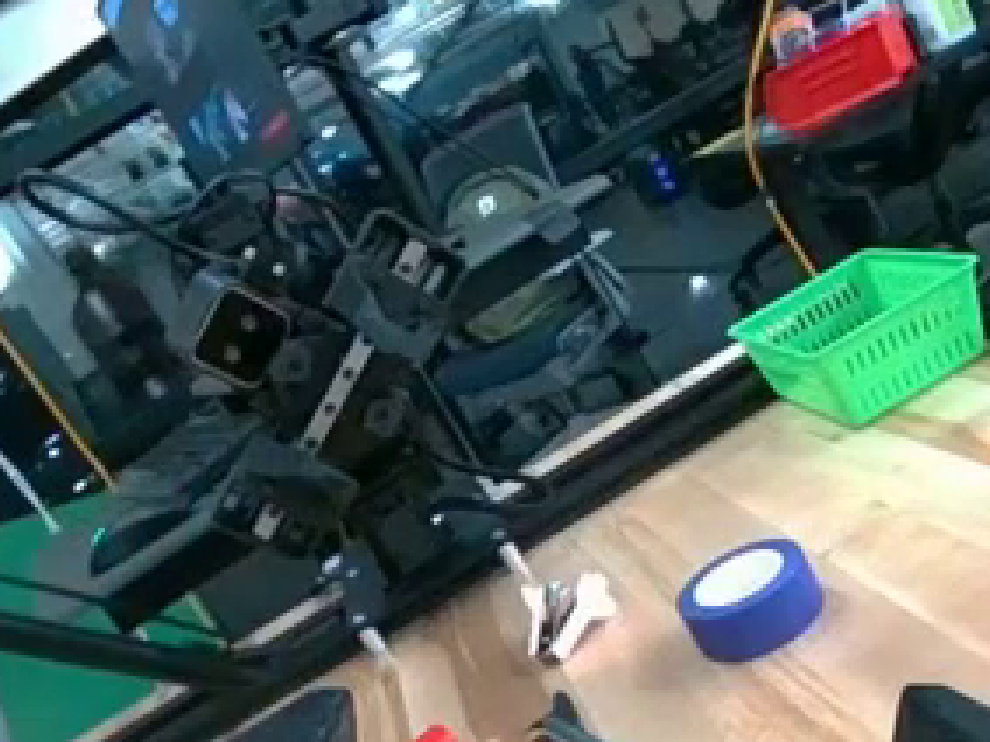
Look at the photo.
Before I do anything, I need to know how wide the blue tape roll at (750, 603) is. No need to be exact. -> Approximately 6 centimetres.
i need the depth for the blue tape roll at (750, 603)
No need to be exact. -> Approximately 49 centimetres.
